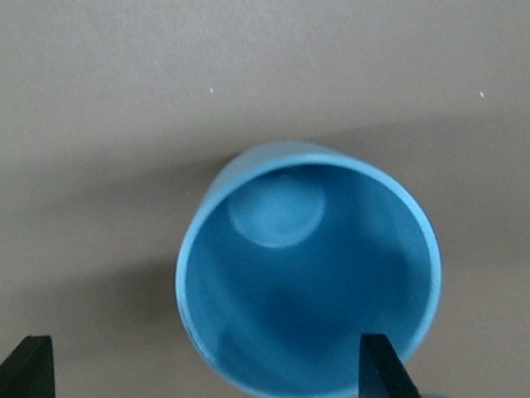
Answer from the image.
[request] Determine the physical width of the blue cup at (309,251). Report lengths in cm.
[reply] 8.3 centimetres.
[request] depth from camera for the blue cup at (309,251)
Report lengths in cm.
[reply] 24.4 centimetres.
